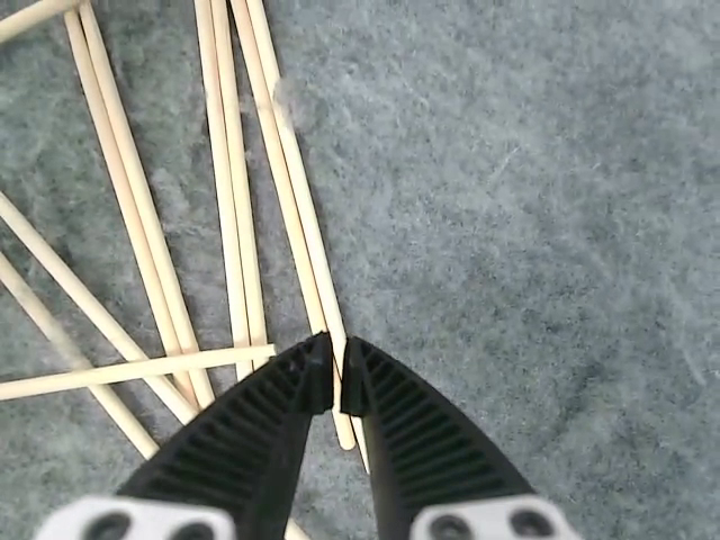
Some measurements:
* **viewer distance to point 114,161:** 18 centimeters
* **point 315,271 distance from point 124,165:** 8 centimeters
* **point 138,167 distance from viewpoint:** 18 centimeters
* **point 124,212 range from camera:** 18 centimeters
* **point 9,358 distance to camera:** 18 centimeters
